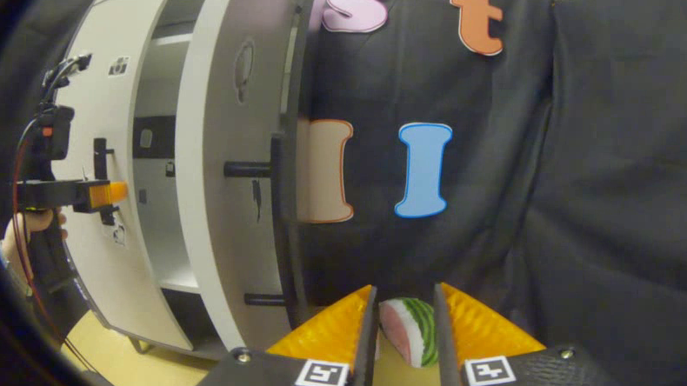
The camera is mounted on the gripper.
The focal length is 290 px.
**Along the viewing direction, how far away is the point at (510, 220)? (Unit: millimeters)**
roughly 568 mm

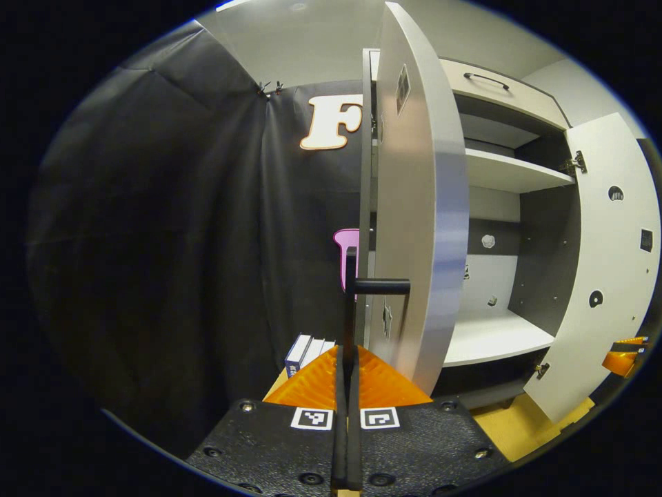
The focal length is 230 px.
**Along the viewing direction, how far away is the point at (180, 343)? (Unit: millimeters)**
roughly 518 mm

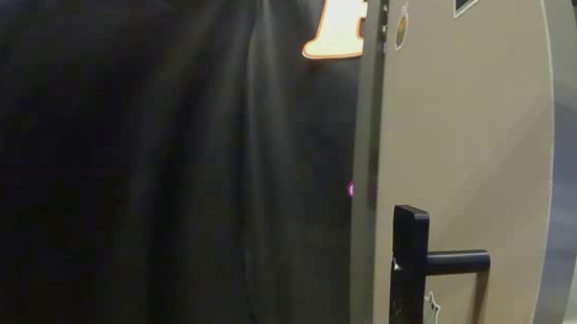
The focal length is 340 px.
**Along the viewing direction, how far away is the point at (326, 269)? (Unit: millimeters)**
roughly 630 mm

